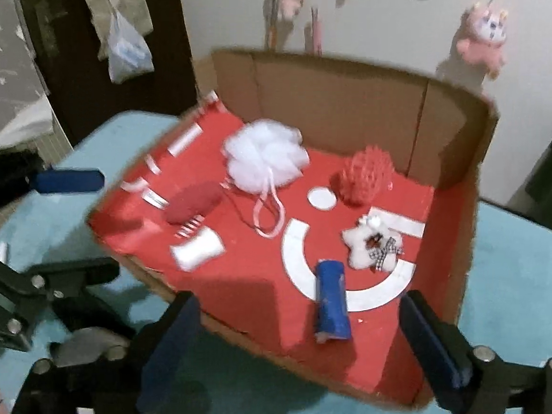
[request] If you convert top-origin pixel y to y-up coordinates using y' = height - y, which has the larger y', the plush toy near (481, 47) or the blue roll?
[reply] the plush toy
[request] After rotating the image 180 degrees, is the plush toy on the right or left of the blue roll?
[reply] left
[request] Would a hand coming straight in from the right edge of the frame pass the blue roll's horizontal position before reaching the plush toy's?
[reply] no
[request] With only the camera's flash as light, would the plush toy receive less flash light than the blue roll?
[reply] yes
